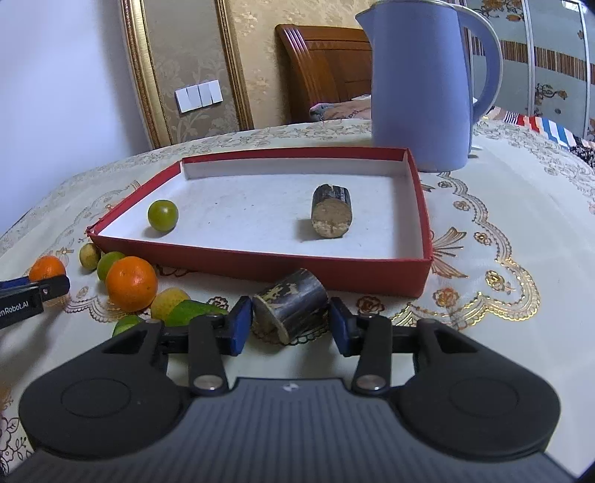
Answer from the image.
Along the camera's viewing axis, the blue kettle at 420,86 is 27.3 centimetres out.
The camera's distance to the spot at 173,269 comes out to 22.4 centimetres.
The distance from the camera to the spot at 368,107 is 99.7 centimetres.
